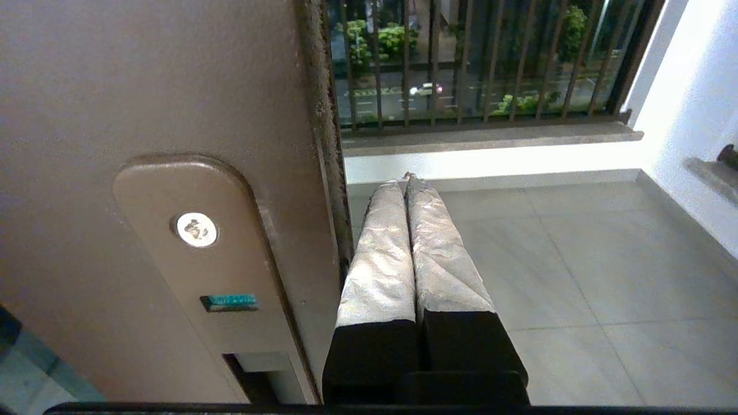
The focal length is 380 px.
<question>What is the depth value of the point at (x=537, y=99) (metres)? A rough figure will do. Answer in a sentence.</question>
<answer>Judging by eye, the point at (x=537, y=99) is 1.9m from the camera.</answer>
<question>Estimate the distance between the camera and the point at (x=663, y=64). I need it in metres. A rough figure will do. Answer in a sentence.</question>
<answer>Judging by eye, the point at (x=663, y=64) is 1.7m from the camera.</answer>
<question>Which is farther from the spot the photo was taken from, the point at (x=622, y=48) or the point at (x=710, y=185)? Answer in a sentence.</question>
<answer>Seen from the camera, of the point at (x=622, y=48) and the point at (x=710, y=185) the further one is the point at (x=622, y=48).</answer>
